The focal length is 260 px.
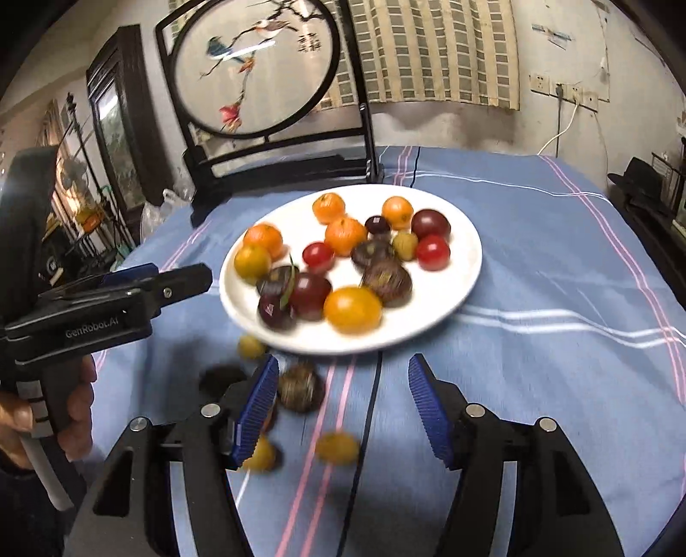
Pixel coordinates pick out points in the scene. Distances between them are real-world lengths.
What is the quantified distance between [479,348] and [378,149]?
1.664ft

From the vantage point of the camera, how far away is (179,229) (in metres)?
0.438

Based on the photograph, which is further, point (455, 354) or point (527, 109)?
point (527, 109)

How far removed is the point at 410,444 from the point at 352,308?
0.098 m

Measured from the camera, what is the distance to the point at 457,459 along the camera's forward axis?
0.061 meters

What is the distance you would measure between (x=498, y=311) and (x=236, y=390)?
0.669 ft

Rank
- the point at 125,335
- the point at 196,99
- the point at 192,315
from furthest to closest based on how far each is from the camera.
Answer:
the point at 196,99 > the point at 192,315 > the point at 125,335

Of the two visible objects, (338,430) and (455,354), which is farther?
(455,354)

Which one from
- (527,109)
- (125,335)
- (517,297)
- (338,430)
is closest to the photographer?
(125,335)

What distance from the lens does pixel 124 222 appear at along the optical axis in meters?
1.402

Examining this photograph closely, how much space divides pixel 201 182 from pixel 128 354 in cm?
36.4

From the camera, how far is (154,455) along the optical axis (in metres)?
0.051

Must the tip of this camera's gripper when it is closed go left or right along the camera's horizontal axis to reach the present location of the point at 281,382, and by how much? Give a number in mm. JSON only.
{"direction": "left", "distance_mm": 44}

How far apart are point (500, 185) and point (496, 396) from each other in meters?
0.367

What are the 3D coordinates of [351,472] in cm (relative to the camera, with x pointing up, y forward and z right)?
(-10.9, 13.2, 0.4)

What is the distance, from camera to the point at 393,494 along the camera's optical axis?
0.117 meters

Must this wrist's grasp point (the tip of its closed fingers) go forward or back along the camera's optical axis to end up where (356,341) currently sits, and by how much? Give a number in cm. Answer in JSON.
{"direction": "forward", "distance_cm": 3.2}

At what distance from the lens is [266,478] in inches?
5.28

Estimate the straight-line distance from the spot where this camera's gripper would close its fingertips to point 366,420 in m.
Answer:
0.055

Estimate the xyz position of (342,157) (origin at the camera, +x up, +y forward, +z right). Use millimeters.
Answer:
(210, 378, -3)

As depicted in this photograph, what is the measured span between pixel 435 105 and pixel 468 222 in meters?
0.861

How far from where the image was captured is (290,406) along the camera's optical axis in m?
0.158

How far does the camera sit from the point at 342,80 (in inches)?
27.70

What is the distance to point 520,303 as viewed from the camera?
194 millimetres

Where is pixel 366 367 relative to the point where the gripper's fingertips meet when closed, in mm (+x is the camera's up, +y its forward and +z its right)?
(-18, 56, 15)

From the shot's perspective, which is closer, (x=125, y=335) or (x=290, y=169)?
(x=125, y=335)

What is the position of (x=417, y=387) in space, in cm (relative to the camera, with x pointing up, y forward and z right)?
(-4.1, 10.5, 3.1)
